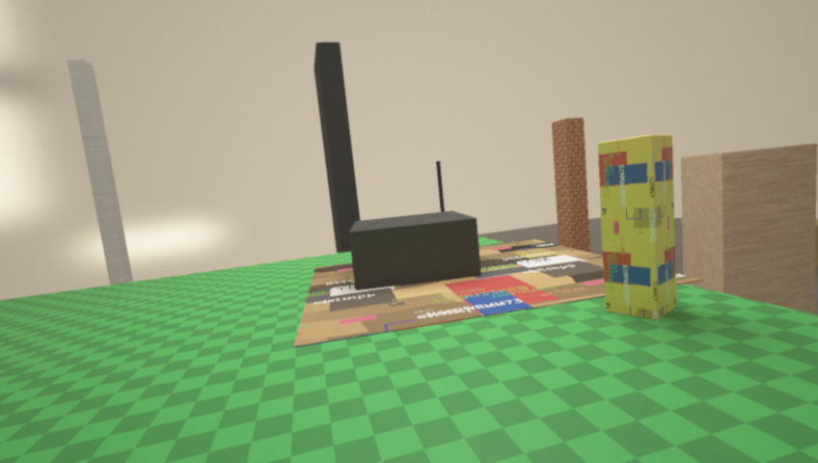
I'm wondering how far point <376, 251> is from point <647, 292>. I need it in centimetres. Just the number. 30.1
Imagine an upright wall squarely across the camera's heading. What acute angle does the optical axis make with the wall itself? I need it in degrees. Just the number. 83
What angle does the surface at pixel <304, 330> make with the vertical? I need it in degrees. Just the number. 89
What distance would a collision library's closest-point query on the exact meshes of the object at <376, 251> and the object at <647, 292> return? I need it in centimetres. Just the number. 18.2
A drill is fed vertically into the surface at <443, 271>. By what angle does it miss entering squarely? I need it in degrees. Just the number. 90
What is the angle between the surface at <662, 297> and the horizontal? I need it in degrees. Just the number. 90
